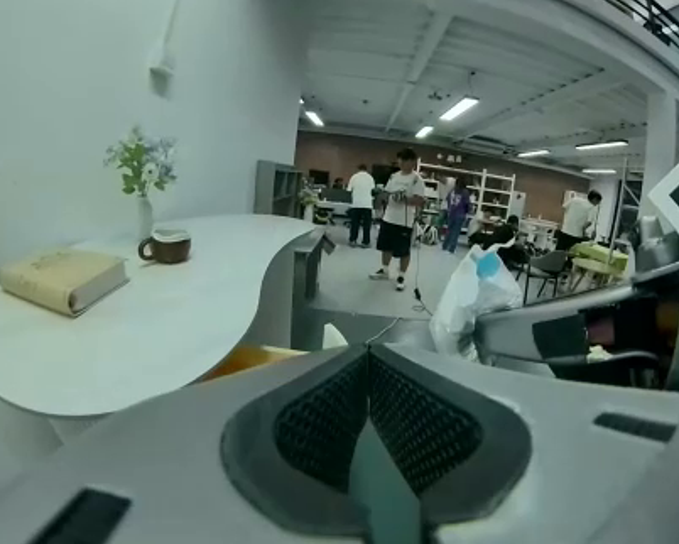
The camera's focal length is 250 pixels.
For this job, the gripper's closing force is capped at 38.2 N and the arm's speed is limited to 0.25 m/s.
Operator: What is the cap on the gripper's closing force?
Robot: The gripper's closing force is capped at 38.2 N.
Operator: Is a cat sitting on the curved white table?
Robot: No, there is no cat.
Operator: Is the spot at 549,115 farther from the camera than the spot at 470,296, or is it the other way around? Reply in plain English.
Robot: Given the spot at 549,115 and the spot at 470,296, the farther one from the lens is the spot at 549,115.
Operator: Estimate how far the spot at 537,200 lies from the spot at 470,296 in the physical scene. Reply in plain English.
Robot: The segment joining the spot at 470,296 and the spot at 537,200 has a length of 5.50 m.
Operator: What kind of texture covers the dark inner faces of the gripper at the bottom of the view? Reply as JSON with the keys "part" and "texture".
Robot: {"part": "gripper inner faces", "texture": "small raised or mesh-like grid"}
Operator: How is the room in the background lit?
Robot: It is lit by bright, elongated light fixtures on the ceiling.
